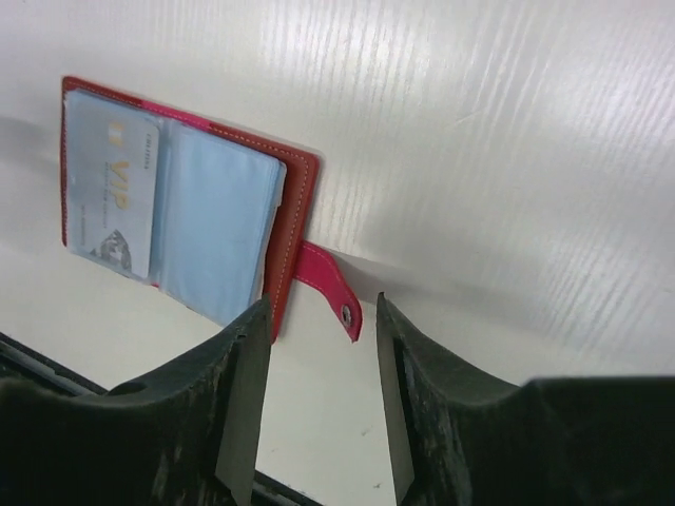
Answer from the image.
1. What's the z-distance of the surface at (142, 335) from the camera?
The depth is 26.5cm.
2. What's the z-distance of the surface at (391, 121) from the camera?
The depth is 17.0cm.
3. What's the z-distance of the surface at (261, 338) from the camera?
The depth is 13.2cm.
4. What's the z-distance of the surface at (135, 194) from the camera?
The depth is 21.6cm.
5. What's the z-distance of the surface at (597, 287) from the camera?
The depth is 16.0cm.
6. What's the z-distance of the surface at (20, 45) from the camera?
The depth is 23.0cm.
